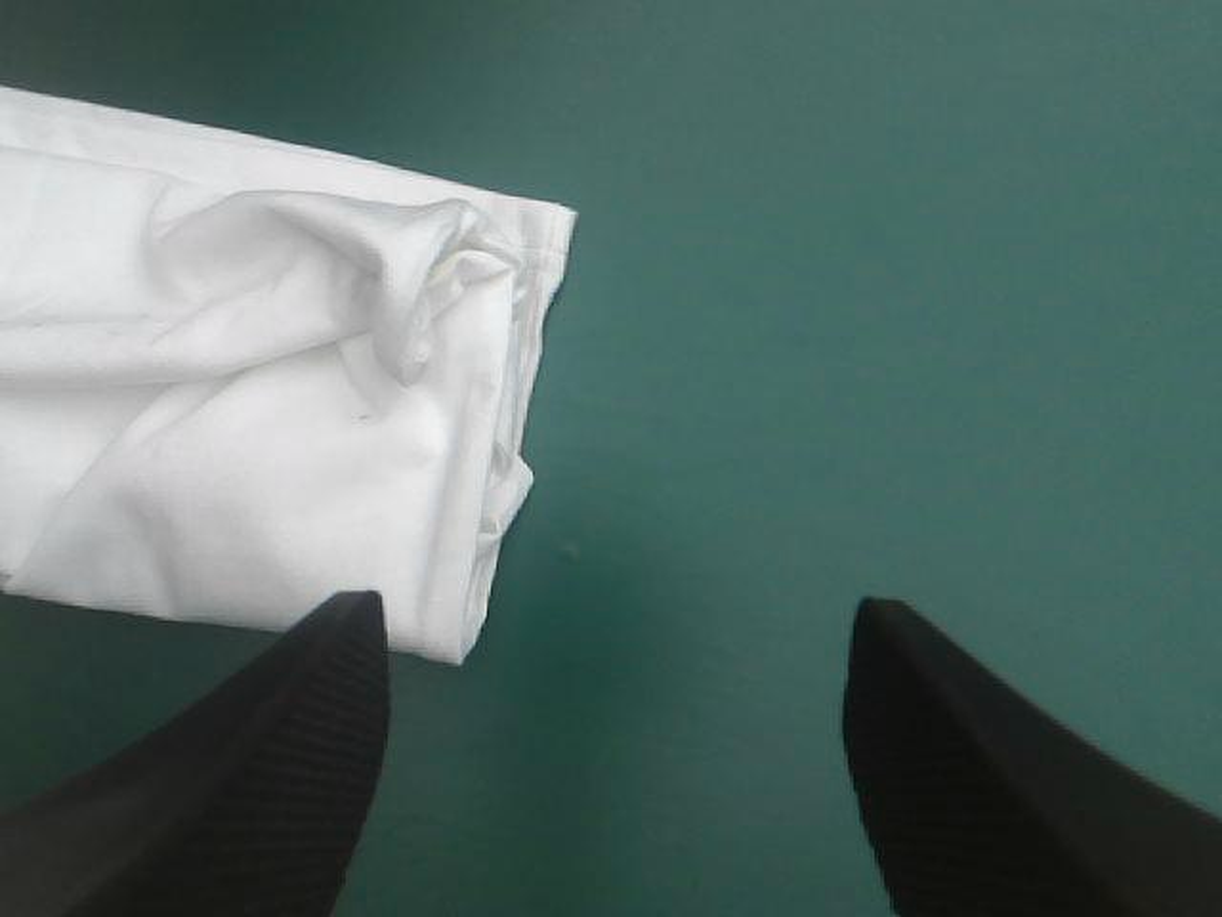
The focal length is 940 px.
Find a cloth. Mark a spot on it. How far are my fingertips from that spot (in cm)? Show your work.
Where the fingertips would meet: pixel (619, 662), depth: about 12.2 cm
Cloth: pixel (270, 344), depth: about 27.1 cm
Forward = object depth - fingertip depth = 27.1 - 12.2 = 14.9 cm
Right of the fingertips: about -9.8 cm
Down from the fingertips: about -5.2 cm
Total distance = sqrt(forward^2 + right^2 + down^2) = sqrt(14.9^2 + (-9.8)^2 + (-5.2)^2) = 18.6 cm
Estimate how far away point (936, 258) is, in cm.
31.3
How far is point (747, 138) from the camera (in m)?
0.32
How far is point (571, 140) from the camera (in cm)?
31.2
